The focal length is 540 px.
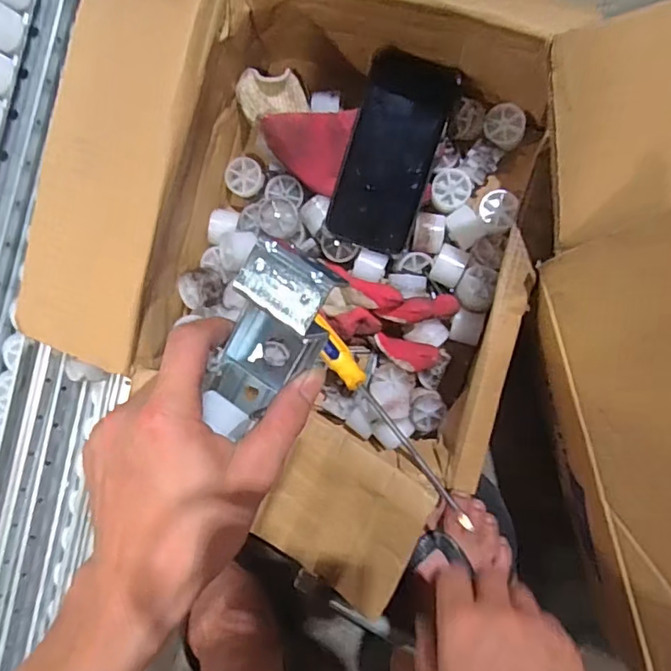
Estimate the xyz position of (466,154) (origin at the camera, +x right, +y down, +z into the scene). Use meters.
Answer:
(0.119, -0.164, 0.491)

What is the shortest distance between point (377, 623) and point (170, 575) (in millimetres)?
258

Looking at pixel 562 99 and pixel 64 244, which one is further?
pixel 64 244

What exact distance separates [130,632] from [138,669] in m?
0.019

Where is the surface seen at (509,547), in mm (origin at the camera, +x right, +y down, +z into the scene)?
(152, 185, 471)

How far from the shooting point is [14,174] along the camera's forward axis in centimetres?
47.2

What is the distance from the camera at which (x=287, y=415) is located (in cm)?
26.5

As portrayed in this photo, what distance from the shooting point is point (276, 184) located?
505mm

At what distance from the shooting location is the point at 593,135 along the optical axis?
328 mm

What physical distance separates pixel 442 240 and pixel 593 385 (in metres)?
0.191

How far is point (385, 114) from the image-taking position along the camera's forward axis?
0.462 meters

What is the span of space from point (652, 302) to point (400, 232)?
8.91 inches

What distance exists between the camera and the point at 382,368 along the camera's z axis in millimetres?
494

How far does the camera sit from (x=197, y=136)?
0.448m

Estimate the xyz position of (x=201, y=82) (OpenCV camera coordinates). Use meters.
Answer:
(-0.102, -0.192, 0.411)

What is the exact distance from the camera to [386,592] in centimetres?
42.2

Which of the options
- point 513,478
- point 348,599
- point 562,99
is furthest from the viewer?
point 513,478

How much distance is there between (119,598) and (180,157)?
1.027 ft

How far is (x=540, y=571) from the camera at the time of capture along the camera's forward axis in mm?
493

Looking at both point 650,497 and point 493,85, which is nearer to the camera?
point 650,497

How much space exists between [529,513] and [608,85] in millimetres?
357

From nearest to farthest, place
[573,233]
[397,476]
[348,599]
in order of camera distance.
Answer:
[573,233] < [397,476] < [348,599]

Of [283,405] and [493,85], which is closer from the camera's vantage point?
[283,405]
